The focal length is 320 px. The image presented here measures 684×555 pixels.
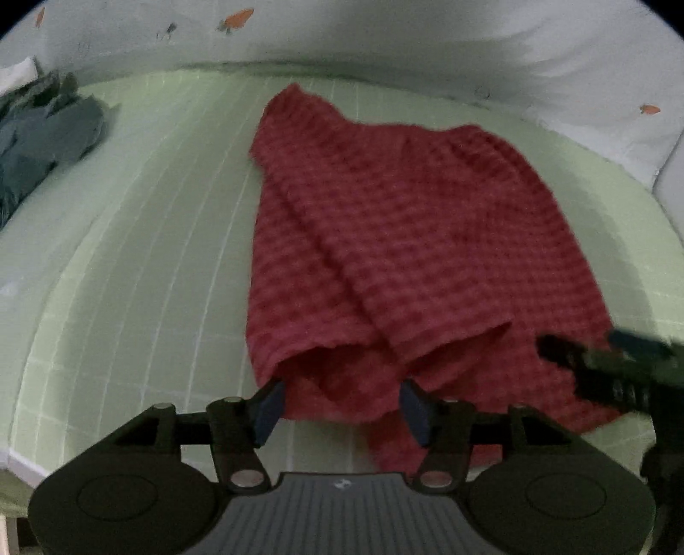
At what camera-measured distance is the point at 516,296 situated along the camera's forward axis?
26.0cm

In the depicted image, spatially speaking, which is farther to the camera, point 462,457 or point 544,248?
point 544,248

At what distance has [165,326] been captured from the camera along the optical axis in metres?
0.221

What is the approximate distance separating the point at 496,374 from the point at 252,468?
0.700ft

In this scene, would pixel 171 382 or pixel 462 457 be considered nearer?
pixel 462 457

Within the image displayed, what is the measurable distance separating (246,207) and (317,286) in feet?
0.400

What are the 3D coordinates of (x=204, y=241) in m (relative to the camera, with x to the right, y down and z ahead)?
(-0.125, -0.056, 0.262)

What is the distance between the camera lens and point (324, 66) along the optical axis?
43.8cm

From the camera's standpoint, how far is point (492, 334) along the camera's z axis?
0.210m

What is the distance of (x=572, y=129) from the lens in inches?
18.52

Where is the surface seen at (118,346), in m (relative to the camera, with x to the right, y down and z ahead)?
(-0.182, 0.034, 0.209)

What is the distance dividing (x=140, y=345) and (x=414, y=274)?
216 millimetres

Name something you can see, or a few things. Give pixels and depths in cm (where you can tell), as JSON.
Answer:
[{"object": "red checked garment", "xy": [406, 256], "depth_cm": 23.6}, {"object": "green checked sheet", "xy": [150, 256], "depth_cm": 25.0}, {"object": "dark clothes", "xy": [39, 141]}]

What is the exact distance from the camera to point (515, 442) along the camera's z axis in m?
0.071

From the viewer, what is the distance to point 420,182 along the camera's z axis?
30.9 centimetres

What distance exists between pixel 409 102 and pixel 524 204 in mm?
257

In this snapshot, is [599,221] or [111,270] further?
[599,221]

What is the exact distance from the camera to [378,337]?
205 mm
